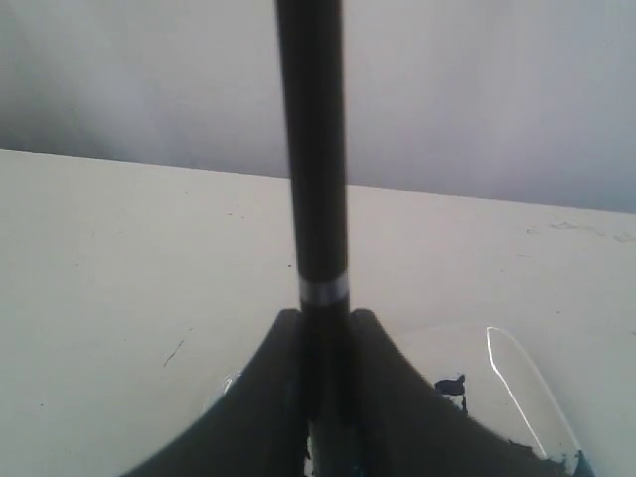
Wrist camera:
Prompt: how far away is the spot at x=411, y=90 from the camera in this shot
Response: Approx. 52.8 centimetres.

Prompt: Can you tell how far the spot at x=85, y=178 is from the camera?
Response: Approx. 75.7 centimetres.

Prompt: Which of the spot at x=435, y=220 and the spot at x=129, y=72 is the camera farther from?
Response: The spot at x=129, y=72.

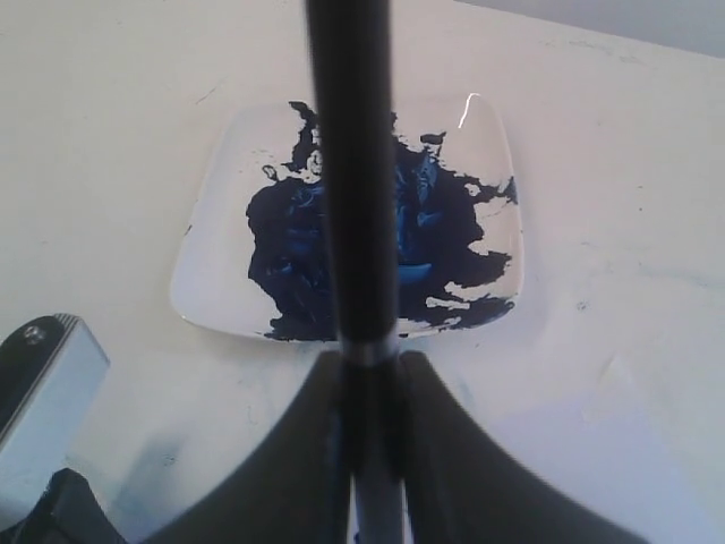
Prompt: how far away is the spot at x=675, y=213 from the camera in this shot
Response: Approx. 39.3 centimetres.

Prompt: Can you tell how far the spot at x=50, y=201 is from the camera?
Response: Approx. 47.3 centimetres.

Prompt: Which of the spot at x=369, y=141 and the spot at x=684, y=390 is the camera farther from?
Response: The spot at x=684, y=390.

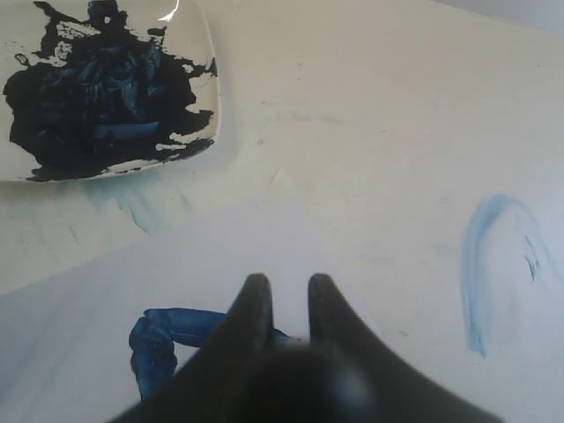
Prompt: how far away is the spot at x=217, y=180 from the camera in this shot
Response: Approx. 39.5 centimetres.

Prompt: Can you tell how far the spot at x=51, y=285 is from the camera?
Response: Approx. 32.9 centimetres.

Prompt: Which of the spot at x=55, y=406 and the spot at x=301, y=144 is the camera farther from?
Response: The spot at x=301, y=144.

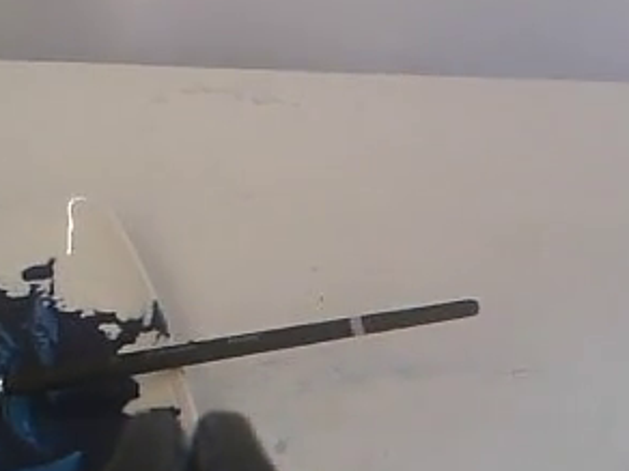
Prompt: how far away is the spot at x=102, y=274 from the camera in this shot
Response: Approx. 60.7 centimetres.

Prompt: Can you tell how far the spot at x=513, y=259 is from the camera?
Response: Approx. 61.1 centimetres.

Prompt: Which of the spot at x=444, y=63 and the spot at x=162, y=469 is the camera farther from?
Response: The spot at x=444, y=63.

